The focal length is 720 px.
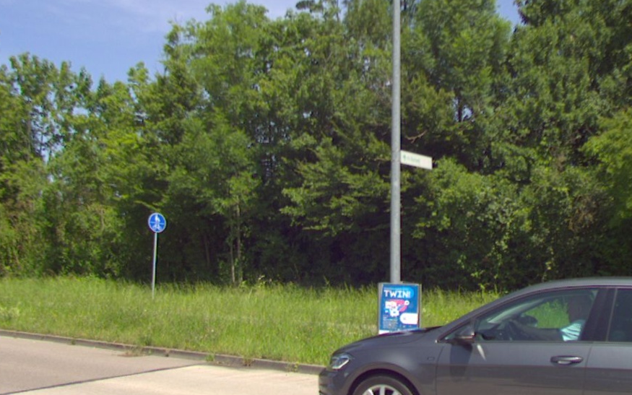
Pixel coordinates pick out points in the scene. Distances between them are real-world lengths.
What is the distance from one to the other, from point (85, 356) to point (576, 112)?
49.6 feet

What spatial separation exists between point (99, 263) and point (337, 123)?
1461 centimetres

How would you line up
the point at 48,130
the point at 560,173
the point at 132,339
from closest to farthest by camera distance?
1. the point at 132,339
2. the point at 560,173
3. the point at 48,130

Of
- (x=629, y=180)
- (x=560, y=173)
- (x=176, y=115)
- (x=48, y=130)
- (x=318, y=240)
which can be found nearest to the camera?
(x=629, y=180)

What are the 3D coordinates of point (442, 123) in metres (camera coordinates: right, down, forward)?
(3.62, -2.05, 20.85)

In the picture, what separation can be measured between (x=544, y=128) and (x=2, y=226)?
26942 mm

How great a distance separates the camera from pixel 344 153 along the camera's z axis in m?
23.7

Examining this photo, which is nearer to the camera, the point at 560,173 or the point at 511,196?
the point at 560,173

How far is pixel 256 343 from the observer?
12109 mm

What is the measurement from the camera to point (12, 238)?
35294 mm

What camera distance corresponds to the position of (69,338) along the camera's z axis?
48.0ft

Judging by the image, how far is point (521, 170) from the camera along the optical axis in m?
20.5

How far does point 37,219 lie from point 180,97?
13018 millimetres

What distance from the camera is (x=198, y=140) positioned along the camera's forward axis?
995 inches

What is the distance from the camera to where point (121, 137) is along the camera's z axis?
32.7 m

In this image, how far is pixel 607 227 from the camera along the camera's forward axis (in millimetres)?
18667

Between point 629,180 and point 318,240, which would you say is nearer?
point 629,180

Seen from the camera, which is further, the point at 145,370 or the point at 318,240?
the point at 318,240

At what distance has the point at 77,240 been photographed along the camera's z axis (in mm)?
36523

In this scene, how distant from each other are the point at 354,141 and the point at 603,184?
723cm

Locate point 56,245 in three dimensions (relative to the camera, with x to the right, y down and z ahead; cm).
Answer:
(-1279, 232, 3549)

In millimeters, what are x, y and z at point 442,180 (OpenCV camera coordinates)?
(3592, -475, 20587)

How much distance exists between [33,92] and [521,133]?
102 feet
